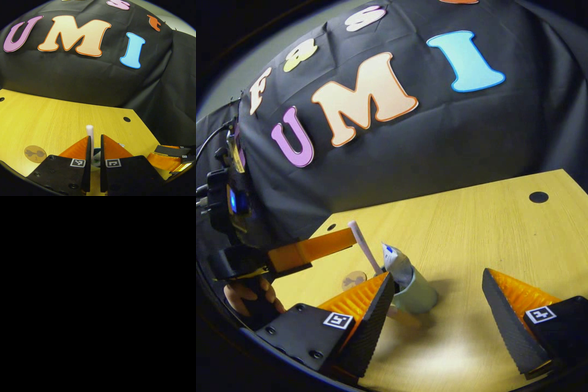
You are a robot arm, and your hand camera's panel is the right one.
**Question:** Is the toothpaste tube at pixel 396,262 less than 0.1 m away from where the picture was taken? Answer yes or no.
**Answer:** no

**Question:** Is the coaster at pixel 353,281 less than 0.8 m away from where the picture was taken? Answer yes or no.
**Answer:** yes

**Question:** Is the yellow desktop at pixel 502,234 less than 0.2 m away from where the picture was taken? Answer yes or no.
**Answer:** no

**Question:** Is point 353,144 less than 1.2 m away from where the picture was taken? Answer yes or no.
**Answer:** yes

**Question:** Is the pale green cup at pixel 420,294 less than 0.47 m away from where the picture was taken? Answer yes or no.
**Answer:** yes

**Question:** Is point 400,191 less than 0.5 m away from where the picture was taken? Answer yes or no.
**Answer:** no

